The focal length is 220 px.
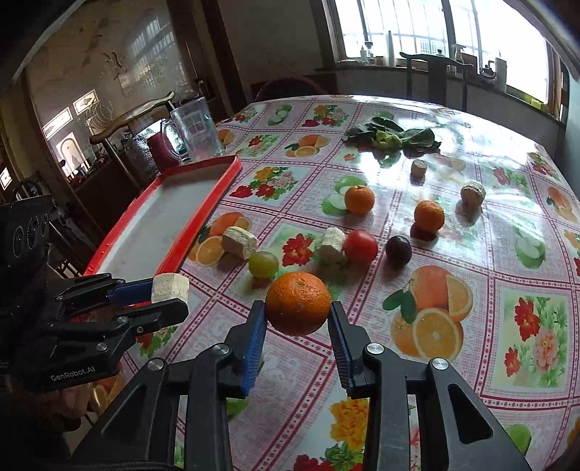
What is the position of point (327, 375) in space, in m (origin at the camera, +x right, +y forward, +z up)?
(0.023, 0.142, -0.092)

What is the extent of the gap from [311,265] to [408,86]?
145.8 centimetres

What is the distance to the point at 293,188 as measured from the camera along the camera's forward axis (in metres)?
0.304

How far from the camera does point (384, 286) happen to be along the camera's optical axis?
0.181 m

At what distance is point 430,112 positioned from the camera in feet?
1.172

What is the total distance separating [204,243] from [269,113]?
41.4cm

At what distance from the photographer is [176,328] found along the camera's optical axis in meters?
0.189

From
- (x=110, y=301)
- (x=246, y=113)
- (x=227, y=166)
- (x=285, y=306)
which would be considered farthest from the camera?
(x=246, y=113)

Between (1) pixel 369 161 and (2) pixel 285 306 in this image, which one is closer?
(2) pixel 285 306

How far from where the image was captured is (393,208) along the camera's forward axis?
0.242 m

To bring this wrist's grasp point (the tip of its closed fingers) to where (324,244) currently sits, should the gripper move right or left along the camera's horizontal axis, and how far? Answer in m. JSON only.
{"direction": "right", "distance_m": 0.024}

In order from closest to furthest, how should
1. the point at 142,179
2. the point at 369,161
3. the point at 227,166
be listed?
the point at 369,161
the point at 227,166
the point at 142,179

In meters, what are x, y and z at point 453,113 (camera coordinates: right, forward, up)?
(0.358, 0.341, 0.308)

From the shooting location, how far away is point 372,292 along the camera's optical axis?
7.09 inches

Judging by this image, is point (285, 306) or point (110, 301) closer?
point (285, 306)

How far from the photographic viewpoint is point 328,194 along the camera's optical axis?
28.0 cm

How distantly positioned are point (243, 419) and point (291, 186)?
0.926 feet

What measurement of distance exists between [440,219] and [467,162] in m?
0.186

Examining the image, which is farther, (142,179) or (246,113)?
(142,179)

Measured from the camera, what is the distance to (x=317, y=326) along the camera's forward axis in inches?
4.34

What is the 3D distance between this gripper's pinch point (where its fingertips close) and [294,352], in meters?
0.052

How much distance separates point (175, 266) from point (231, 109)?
1.842 metres

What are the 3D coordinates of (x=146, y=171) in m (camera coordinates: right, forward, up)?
(-0.592, 0.706, 0.308)

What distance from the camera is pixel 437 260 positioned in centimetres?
18.5

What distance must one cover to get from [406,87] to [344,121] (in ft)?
3.784

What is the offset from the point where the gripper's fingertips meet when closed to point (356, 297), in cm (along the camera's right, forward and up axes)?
(5.0, 5.1, -0.4)

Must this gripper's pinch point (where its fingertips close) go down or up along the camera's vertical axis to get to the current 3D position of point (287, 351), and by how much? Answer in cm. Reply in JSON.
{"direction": "down", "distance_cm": 4.2}
